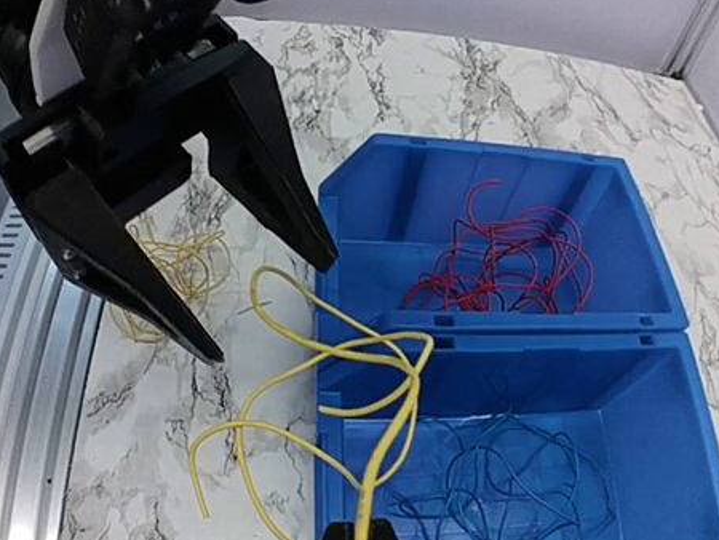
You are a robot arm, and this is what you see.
**Depth ordering question: the spot at (x=256, y=45) in front of the spot at (x=48, y=186) relative to the camera?**
No

**Now determine: the spot at (x=55, y=385) or the spot at (x=678, y=397), which is farther from the camera?**
spot at (x=55, y=385)

**Checking: how far is the spot at (x=526, y=460) from my camera right now, in inches? Roughly is fine. Just the number.**
15

**Determine whether the spot at (x=168, y=422) is located at a distance greater than 30 inches from the camera.**
No

**Find the depth of the spot at (x=353, y=160). In inches, please. Roughly is fine. Just the number.**
15

**Let me check the distance from the spot at (x=168, y=422) to the spot at (x=353, y=160). In inches, please. Roughly is fine. Just the number.**
9

